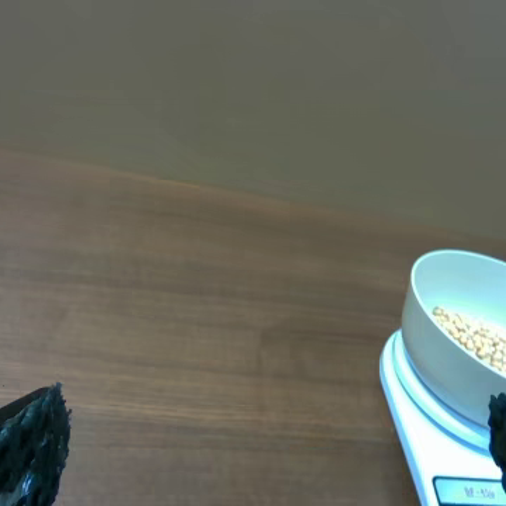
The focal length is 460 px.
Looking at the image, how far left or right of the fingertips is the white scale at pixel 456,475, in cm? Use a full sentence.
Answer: The sideways correction needed to align the end effector with the white scale at pixel 456,475 is 11.2 centimetres right.
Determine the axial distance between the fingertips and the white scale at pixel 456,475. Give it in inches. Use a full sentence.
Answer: Only counting the approach direction, the white scale at pixel 456,475 is forward of the fingertip plane by 5.5 inches.
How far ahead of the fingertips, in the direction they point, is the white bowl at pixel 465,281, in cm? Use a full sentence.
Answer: The white bowl at pixel 465,281 lies ahead of the gripper tips, along the gripper axis, by 29.1 centimetres.
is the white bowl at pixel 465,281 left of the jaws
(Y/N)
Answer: N
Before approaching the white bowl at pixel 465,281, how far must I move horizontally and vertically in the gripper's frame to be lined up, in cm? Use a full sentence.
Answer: The alignment correction needed for the white bowl at pixel 465,281 in the gripper frame is 15.9 centimetres right and 13.3 centimetres down.
